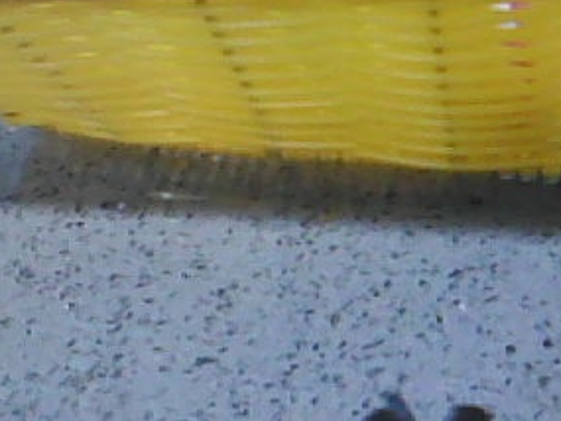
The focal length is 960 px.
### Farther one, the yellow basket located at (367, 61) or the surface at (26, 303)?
The surface at (26, 303)

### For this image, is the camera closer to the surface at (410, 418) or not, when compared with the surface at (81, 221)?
Yep

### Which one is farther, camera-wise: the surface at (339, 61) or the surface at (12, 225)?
The surface at (12, 225)

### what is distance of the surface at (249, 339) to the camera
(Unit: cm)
About 20.0 centimeters

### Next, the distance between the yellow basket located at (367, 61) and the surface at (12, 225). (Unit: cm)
About 10.3 centimeters

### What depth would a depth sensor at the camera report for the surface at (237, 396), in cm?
About 18.8 centimeters

